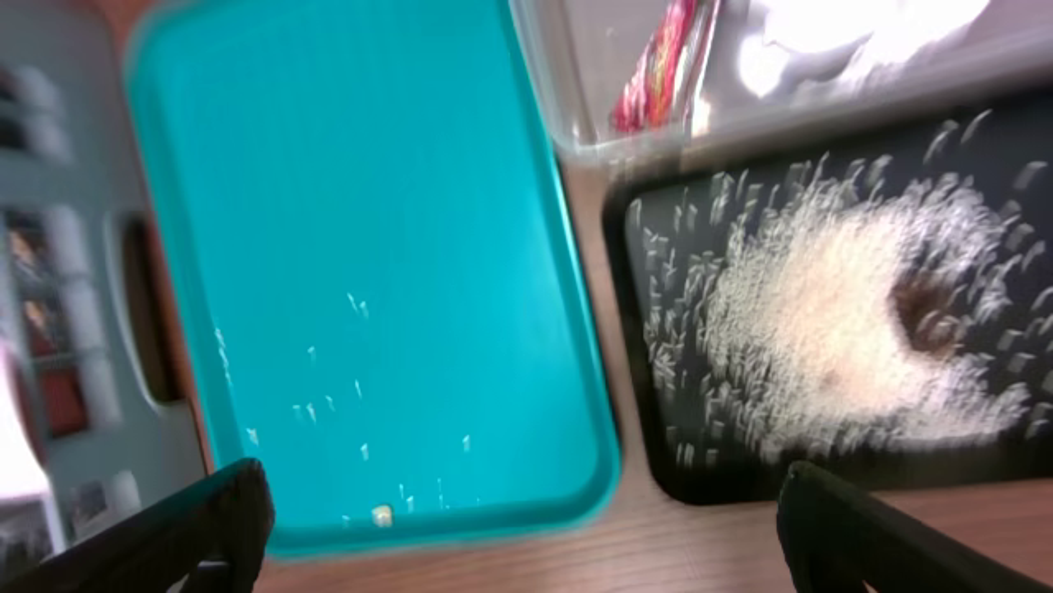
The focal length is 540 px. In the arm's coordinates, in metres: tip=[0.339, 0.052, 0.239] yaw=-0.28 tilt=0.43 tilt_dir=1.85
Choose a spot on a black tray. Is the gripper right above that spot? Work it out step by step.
Black tray: pixel (1011, 137)
Spot straight below the gripper: (614, 326)
Error right in the picture ~ 0.196 m
Error up in the picture ~ 0.103 m
Picture right, in the arm's axes = (cos(yaw), sin(yaw)) = (cos(-0.28), sin(-0.28)) = (0.961, -0.276)
Picture up, in the arm's axes = (-sin(yaw), cos(yaw)) = (0.276, 0.961)
Move = error right * picture right + error up * picture up = 0.196 * (0.961, -0.276) + 0.103 * (0.276, 0.961) = (0.217, 0.045) m
New position = tip + move = (0.339, 0.052) + (0.217, 0.045) = (0.556, 0.097) m
Length of the move = sqrt(0.217**2 + 0.045**2) = 0.222 m
Lined up (within 0.02 m)? 0.222 >= 0.02, so no
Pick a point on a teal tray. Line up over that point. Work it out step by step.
Teal tray: pixel (367, 236)
Spot straight below the gripper: (614, 326)
Error right in the picture ~ -0.168 m
Error up in the picture ~ 0.056 m
Picture right, in the arm's axes = (cos(yaw), sin(yaw)) = (cos(-0.28), sin(-0.28)) = (0.961, -0.276)
Picture up, in the arm's axes = (-sin(yaw), cos(yaw)) = (0.276, 0.961)
Move = error right * picture right + error up * picture up = -0.168 * (0.961, -0.276) + 0.056 * (0.276, 0.961) = (-0.146, 0.100) m
New position = tip + move = (0.339, 0.052) + (-0.146, 0.100) = (0.193, 0.152) m
Length of the move = sqrt((-0.146)**2 + 0.100**2) = 0.177 m
Already lined up (within 0.02 m)? 0.177 >= 0.02, so no
